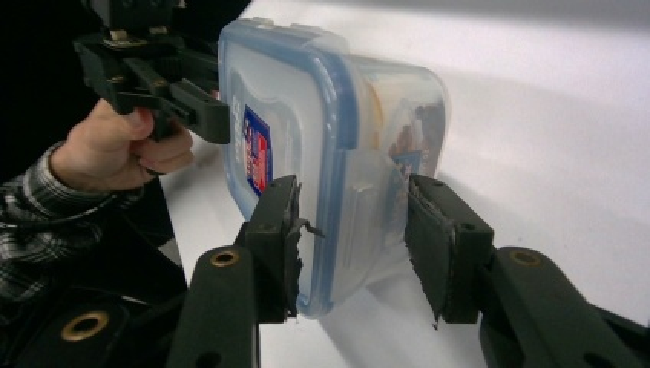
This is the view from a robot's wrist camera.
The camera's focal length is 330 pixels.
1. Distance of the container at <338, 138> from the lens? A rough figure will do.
8 cm
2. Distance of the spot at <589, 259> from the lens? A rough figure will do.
11 cm
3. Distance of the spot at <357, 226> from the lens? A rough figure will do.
9 cm
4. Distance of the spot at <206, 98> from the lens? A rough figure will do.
17 cm
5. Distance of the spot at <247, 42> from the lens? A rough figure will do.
14 cm
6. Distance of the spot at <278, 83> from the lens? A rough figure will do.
11 cm
